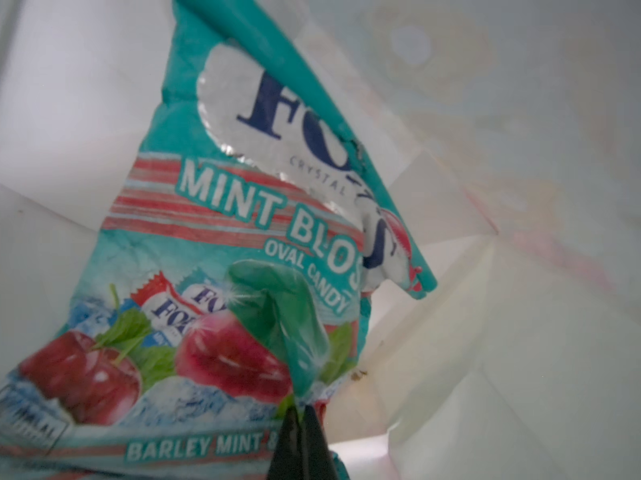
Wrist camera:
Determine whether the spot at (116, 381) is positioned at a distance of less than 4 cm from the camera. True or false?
False.

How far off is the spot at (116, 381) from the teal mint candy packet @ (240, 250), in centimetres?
5.9

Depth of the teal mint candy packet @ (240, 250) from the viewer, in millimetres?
89

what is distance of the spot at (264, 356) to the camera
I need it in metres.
0.093

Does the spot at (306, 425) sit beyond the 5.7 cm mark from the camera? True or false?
True.

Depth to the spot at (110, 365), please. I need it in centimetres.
8.4

